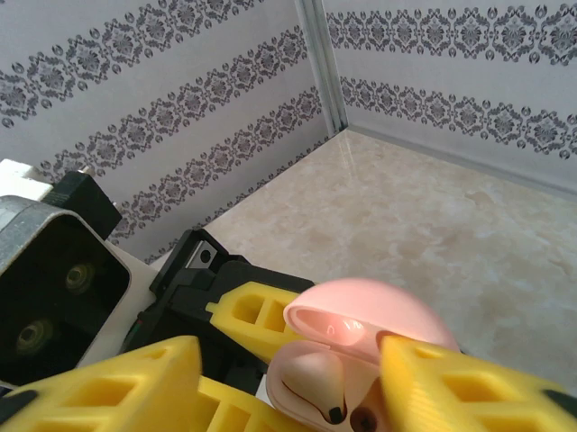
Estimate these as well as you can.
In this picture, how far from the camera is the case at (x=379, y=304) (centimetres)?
9.1
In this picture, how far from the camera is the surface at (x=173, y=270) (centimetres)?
15.2
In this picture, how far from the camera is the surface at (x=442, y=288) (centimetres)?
45.5
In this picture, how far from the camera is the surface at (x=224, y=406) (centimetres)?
10.2
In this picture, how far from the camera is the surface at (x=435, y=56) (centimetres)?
57.7
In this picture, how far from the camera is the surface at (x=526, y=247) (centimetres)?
46.1
